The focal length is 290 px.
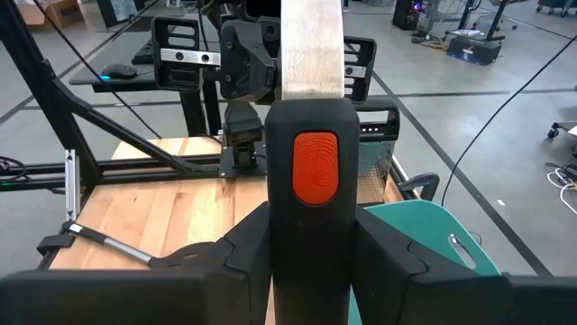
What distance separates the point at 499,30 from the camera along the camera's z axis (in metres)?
4.60

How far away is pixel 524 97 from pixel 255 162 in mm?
3486

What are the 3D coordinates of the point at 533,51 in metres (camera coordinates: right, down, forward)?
(3.502, -1.612, 4.098)

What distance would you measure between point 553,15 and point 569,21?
39.5 centimetres

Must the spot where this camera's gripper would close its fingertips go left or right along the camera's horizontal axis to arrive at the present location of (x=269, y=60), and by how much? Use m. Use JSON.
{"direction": "left", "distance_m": 0.021}

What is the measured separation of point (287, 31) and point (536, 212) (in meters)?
2.32

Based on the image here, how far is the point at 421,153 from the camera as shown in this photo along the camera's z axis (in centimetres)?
223.7

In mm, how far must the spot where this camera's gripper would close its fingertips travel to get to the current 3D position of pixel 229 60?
161

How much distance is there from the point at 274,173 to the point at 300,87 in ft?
0.09

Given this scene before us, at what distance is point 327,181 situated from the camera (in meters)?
0.08

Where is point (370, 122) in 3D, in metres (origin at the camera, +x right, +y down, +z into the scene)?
(0.162, -0.081, 0.557)

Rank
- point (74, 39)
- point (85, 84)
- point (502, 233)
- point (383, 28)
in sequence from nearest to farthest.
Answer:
point (85, 84) < point (502, 233) < point (74, 39) < point (383, 28)

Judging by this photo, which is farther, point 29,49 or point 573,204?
point 573,204

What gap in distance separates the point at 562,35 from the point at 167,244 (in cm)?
654.1

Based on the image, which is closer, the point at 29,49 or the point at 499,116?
the point at 29,49

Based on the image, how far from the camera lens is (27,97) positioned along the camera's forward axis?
2.90 metres

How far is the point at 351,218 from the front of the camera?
8.8 centimetres

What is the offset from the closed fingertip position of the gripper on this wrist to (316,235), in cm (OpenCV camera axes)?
(-0.1, 0.2, -2.4)

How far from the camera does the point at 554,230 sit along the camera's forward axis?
66.09 inches

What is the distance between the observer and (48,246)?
559 millimetres

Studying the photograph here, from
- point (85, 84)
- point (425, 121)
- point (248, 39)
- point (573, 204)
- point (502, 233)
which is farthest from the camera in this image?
point (425, 121)

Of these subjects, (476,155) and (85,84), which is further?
(476,155)

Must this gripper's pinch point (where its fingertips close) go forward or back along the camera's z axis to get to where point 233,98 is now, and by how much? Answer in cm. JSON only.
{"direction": "forward", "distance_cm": 12.6}

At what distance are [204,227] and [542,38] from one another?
6.11m

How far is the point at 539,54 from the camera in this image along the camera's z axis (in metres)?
4.00

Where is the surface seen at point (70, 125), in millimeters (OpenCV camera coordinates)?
(-443, -80, 596)

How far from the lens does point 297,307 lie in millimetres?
95
